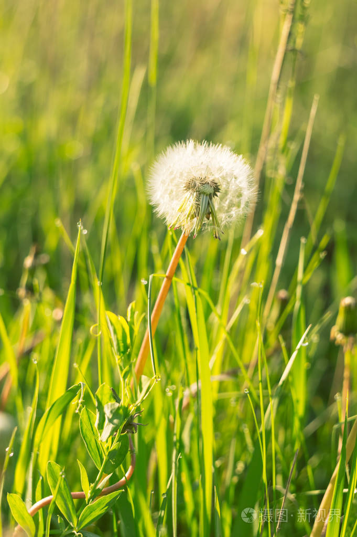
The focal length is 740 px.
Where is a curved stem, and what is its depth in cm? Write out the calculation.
Pixel: (159, 306)
Edges: (132, 388), (183, 233)
Size in pixels = √((183 − 132)² + (388 − 233)²) = 163 px
Real size ≈ 6.7 cm
Depth = focal length × real size / size in pixels = 740 × 6.7 / 163 = 30.4 cm
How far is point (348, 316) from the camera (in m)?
0.393
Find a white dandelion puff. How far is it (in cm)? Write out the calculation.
Pixel: (200, 187)
Edges: (149, 181), (255, 192)
Size in pixels = √((255 − 149)² + (192 − 181)²) = 107 px
Real size ≈ 4.5 cm
Depth = focal length × real size / size in pixels = 740 × 4.5 / 107 = 31.1 cm
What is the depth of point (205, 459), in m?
0.315
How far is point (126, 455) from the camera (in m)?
0.292
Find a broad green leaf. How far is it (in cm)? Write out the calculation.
Pixel: (61, 359)
Edges: (43, 465), (79, 227)
Size in pixels = √((79 − 43)² + (465 − 227)²) = 241 px
Real size ≈ 10.6 cm
Depth = focal length × real size / size in pixels = 740 × 10.6 / 241 = 32.5 cm
